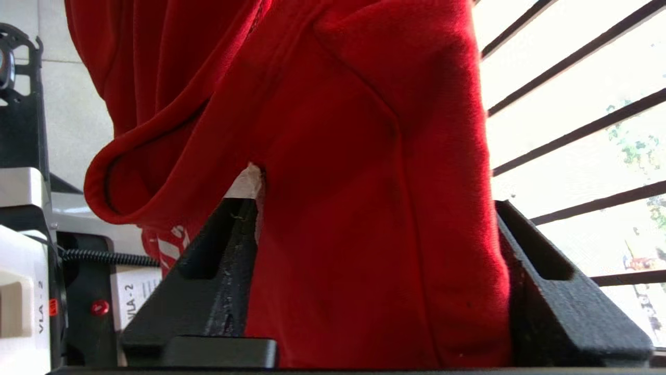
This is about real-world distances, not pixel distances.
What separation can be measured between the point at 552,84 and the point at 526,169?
0.18m

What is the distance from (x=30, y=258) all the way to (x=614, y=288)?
2.945 ft

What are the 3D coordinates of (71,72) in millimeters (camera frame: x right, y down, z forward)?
(-765, -332, 976)

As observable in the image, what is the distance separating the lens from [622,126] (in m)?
0.59

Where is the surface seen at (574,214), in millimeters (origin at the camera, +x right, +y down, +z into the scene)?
(459, 52, 645)

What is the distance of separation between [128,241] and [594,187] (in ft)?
2.95

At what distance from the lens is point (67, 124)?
92.6cm

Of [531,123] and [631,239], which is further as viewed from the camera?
[531,123]

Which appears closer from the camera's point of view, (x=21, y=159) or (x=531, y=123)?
(x=21, y=159)

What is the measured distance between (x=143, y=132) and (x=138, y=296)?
627 mm

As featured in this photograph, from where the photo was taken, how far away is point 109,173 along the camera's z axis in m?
0.15

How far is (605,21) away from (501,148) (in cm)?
30.4

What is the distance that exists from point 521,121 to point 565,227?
0.806 ft

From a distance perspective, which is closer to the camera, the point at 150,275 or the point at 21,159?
the point at 21,159

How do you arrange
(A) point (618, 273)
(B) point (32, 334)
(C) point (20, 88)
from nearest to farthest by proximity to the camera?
(B) point (32, 334), (C) point (20, 88), (A) point (618, 273)

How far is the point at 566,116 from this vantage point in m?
0.67

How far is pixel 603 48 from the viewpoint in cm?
60.5

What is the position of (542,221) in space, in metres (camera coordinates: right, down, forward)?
(0.418, 0.069, 0.680)

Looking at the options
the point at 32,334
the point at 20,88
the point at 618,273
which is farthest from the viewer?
the point at 618,273

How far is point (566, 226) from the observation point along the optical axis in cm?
68.7

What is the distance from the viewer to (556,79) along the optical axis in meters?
0.68

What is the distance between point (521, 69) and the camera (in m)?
0.75

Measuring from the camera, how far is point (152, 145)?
14.3 centimetres
